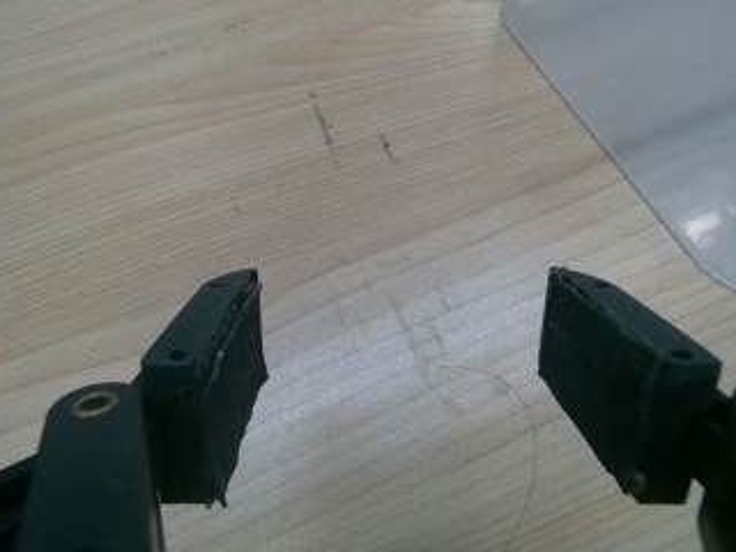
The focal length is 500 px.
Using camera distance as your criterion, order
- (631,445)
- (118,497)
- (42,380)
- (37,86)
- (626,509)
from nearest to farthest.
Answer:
(118,497) < (631,445) < (626,509) < (42,380) < (37,86)

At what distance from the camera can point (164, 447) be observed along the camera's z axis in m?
0.070

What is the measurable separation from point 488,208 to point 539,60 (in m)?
0.077

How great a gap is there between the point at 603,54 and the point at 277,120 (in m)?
0.143

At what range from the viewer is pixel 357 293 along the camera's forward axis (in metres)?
0.179

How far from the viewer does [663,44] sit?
8.54 inches

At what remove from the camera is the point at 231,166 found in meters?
0.202

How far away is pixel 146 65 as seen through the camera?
0.740 ft

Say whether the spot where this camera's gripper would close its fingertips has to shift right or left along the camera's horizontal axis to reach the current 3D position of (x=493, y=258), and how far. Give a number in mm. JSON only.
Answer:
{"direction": "right", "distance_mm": 40}

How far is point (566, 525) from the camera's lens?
5.83 inches

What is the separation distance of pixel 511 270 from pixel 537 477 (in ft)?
0.226

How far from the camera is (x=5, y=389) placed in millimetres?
171

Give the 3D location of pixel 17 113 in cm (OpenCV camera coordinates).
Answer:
(-15.8, -7.3, 21.8)

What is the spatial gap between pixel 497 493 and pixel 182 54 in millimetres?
223

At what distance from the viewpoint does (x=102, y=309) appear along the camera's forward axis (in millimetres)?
181

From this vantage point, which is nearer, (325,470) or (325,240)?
(325,470)

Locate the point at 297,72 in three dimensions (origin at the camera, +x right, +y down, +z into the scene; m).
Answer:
(-0.031, -0.090, 0.220)

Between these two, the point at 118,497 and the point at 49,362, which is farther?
the point at 49,362

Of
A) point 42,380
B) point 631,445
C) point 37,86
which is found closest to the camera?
point 631,445

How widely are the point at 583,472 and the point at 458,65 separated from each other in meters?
0.166

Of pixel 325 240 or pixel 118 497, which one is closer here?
pixel 118 497

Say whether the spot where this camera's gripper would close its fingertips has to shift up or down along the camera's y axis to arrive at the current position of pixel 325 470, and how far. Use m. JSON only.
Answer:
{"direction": "down", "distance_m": 0.054}

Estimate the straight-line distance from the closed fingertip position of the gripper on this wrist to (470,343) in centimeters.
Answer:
6.6

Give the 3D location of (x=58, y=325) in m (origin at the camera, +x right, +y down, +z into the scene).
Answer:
(-0.114, 0.018, 0.179)

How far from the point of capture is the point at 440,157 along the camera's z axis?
7.87 inches

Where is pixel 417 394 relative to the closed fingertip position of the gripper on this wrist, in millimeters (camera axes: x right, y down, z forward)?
(11, 31, 51)

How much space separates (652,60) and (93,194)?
0.788 feet
